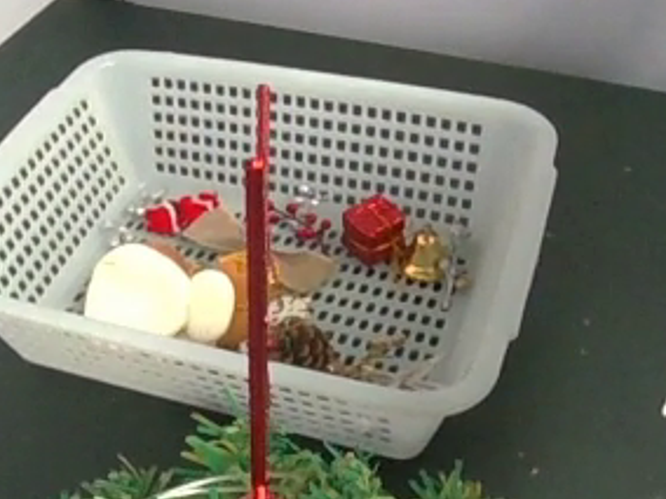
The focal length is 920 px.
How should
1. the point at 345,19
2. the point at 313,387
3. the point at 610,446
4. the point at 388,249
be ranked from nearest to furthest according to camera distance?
the point at 313,387 → the point at 610,446 → the point at 388,249 → the point at 345,19

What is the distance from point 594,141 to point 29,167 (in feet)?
1.449

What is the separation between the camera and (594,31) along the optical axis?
34.35 inches

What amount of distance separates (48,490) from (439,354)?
25.3 cm

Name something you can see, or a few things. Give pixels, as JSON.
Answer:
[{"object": "thin red ornament", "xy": [259, 296]}]

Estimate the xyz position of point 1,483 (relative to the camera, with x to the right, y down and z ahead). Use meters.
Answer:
(-0.199, 0.141, 0.535)

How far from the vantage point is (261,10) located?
0.993 meters

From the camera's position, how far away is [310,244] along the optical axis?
2.189 ft

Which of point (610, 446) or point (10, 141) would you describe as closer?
point (610, 446)

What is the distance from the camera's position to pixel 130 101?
2.274ft

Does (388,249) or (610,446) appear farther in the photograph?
(388,249)

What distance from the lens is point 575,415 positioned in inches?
22.26

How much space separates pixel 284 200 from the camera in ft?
2.280

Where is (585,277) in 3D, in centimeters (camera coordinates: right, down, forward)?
(17.2, 2.0, 65.1)

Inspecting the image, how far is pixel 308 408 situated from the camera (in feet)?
1.640

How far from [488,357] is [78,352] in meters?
0.245

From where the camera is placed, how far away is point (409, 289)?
0.635 metres

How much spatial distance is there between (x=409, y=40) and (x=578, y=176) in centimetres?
29.1
